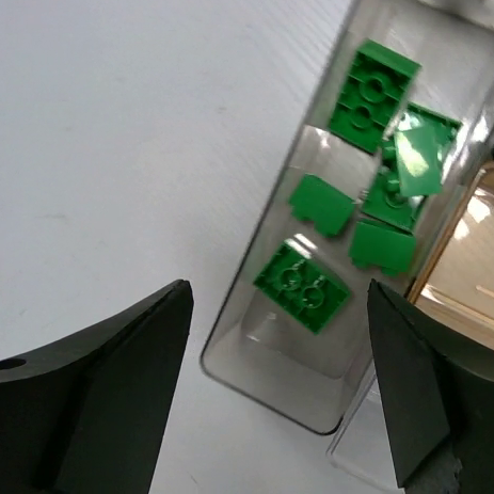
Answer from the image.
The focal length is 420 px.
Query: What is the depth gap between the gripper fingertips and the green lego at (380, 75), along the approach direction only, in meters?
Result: 0.119 meters
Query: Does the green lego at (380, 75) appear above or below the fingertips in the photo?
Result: above
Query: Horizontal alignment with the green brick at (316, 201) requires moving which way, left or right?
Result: right
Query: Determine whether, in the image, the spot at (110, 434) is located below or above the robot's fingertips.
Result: below
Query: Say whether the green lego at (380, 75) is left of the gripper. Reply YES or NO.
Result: NO
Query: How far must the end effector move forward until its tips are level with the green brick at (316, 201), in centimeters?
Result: 7.4 centimeters
